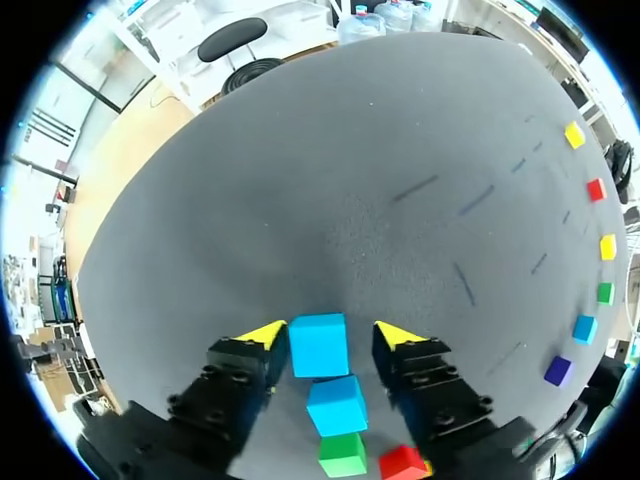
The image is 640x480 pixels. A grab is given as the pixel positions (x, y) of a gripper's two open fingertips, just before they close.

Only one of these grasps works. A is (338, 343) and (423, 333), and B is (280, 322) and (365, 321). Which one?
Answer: B

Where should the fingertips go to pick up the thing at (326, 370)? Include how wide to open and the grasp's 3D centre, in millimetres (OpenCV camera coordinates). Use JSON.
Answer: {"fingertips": [[281, 341], [365, 335]], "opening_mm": 53, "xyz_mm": [-4, 59, 120]}

